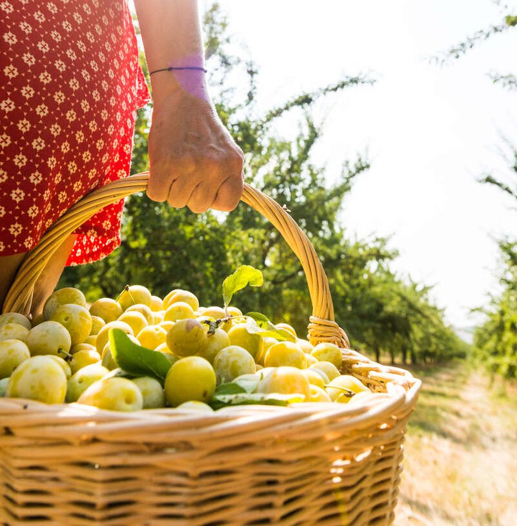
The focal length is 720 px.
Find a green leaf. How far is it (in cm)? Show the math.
Location: (254, 399)
Edge pixels: (210, 402), (304, 398)
Span in the image = √((304 - 210)² + (402 - 398)²) = 94 px
Actual span ≈ 5.9 cm
Distance from the camera = focal length × actual span / span in the image = 720 × 5.9 / 94 = 45.2 cm
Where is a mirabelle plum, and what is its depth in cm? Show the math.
Location: (113, 395)
Edge pixels: (82, 393), (142, 397)
Span in the image = √((142 - 82)² + (397 - 393)²) = 60 px
Actual span ≈ 3.7 cm
Distance from the camera = focal length × actual span / span in the image = 720 × 3.7 / 60 = 44.4 cm
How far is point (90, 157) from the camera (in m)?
0.634
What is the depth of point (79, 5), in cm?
60.7
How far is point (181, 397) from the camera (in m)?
0.460
